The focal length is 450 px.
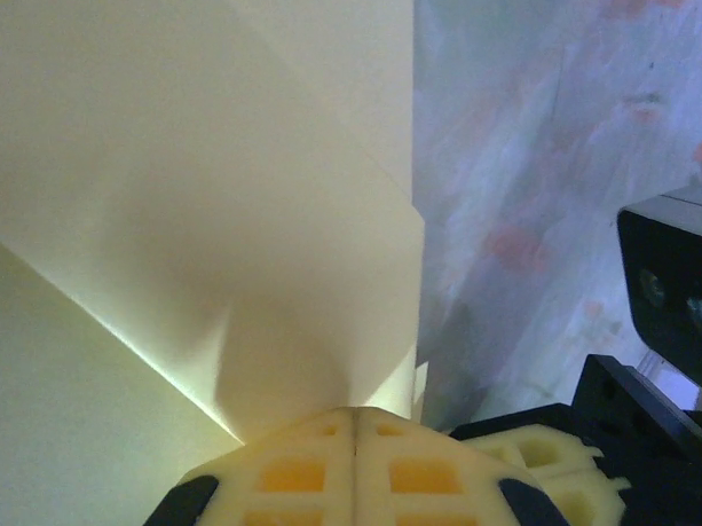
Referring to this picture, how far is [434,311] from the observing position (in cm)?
11.9

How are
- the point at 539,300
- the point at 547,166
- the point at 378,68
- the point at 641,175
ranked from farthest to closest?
the point at 641,175 > the point at 539,300 > the point at 547,166 > the point at 378,68

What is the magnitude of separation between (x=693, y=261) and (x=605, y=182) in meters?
0.111

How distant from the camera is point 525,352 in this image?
180 millimetres

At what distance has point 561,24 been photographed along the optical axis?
126 millimetres

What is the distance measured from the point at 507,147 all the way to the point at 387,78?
5.4 centimetres

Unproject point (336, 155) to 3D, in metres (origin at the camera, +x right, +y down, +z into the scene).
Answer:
(-0.003, -0.019, 0.078)

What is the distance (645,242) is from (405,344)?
65 millimetres

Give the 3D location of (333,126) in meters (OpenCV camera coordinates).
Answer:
(-0.003, -0.023, 0.076)

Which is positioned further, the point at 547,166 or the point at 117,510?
the point at 547,166

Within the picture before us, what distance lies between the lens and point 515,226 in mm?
140

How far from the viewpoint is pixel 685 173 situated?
33.4 cm

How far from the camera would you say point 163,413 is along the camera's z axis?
68mm

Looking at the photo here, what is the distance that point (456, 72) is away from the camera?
97 mm

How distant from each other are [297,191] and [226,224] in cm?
1.3

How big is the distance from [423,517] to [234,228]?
0.048 meters

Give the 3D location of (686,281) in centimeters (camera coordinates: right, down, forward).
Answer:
(7.6, 0.4, 10.1)

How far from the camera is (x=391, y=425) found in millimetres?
81

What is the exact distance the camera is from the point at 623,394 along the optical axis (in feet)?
0.450

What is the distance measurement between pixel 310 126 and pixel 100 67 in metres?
0.032

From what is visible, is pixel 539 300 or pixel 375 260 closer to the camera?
pixel 375 260

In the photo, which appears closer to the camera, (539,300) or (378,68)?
(378,68)

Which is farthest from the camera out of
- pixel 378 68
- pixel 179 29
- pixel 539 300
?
pixel 539 300
